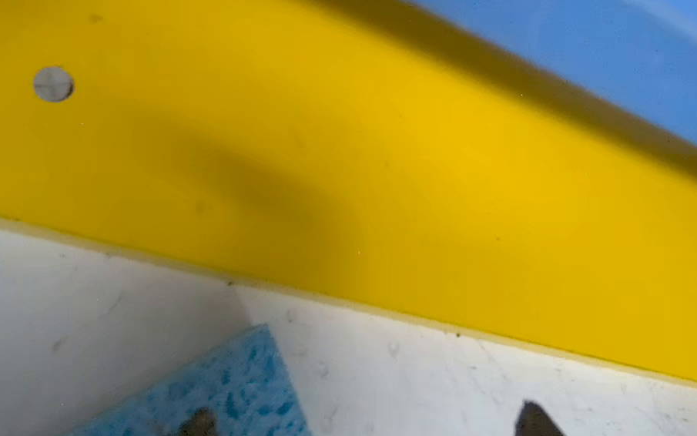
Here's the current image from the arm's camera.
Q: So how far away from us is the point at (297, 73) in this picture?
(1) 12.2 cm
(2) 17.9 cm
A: 2
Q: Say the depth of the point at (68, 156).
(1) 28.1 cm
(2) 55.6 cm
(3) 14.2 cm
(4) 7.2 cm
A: 3
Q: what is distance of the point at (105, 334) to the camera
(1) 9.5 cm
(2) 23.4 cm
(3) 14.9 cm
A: 3
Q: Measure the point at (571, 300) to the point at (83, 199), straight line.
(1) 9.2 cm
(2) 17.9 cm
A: 2
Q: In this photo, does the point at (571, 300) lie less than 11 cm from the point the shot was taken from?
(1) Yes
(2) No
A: 2
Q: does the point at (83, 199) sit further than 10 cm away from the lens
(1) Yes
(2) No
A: 1
